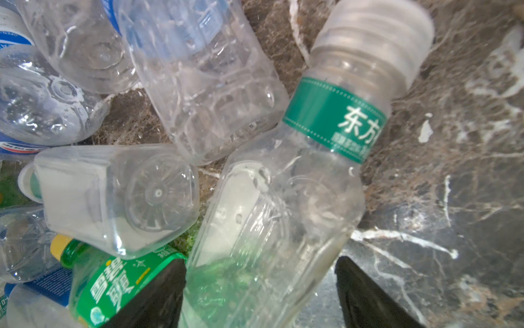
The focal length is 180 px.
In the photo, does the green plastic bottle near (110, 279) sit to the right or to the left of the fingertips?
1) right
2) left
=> 2
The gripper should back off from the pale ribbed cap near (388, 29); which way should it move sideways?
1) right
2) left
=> 2
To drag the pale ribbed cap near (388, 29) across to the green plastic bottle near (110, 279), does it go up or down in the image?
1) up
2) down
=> 2
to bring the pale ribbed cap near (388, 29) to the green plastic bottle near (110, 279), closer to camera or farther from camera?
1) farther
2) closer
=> 1
